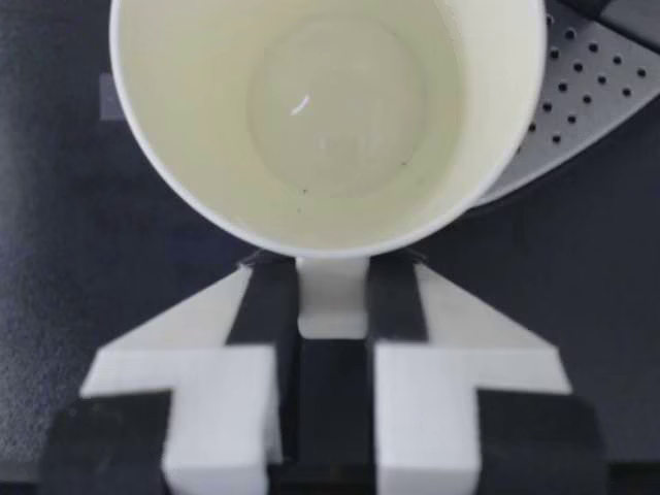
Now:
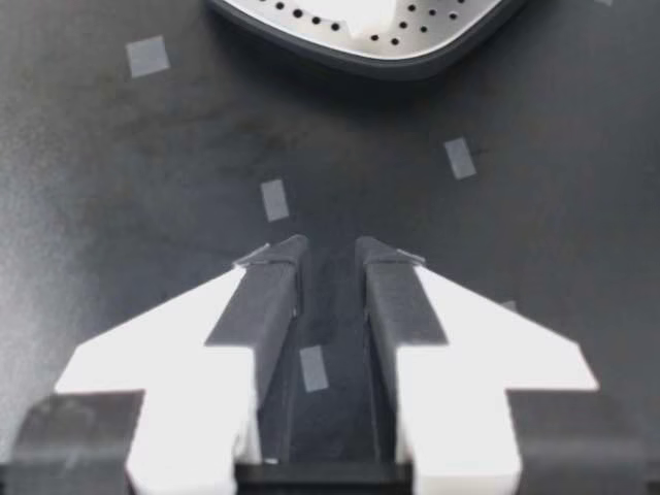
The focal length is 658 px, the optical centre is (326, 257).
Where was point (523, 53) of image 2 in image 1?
[580, 204]
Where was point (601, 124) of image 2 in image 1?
[648, 320]
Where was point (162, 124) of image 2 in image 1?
[124, 190]
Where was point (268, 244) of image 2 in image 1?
hidden
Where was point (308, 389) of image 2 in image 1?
out of view
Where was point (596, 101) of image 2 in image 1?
[651, 289]
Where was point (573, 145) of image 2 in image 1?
[606, 339]
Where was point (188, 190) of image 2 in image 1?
[138, 281]
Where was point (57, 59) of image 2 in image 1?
[14, 74]
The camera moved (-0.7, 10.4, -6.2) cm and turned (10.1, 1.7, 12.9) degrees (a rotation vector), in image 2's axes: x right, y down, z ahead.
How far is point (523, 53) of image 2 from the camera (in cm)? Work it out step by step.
In image 1: (580, 204)
Lens distortion: small
Corrected for the turn = (580, 204) rotated by (-10.1, -1.7, -12.9) degrees = (552, 267)
Shift in y = 267 − 53 = 214 px
Pixels from centre = 267 − 257 = 10 px
Depth = (focal length × move down − pixels from centre × move ahead) ÷ shift = (658 × 10.4 − 10 × (-6.2)) ÷ 214 = (6843.2 − (-62)) ÷ 214 = 6905.2 ÷ 214 = 32.3 cm
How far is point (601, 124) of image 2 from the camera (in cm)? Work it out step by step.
In image 1: (648, 320)
Lens distortion: small
Corrected for the turn = (648, 320) rotated by (-10.1, -1.7, -12.9) degrees = (650, 364)
Shift in y = 364 − 124 = 240 px
Pixels from centre = 364 − 257 = 107 px
Depth = (focal length × move down − pixels from centre × move ahead) ÷ shift = (658 × 10.4 − 107 × (-6.2)) ÷ 240 = (6843.2 − (-663.4)) ÷ 240 = 7506.6 ÷ 240 = 31.3 cm
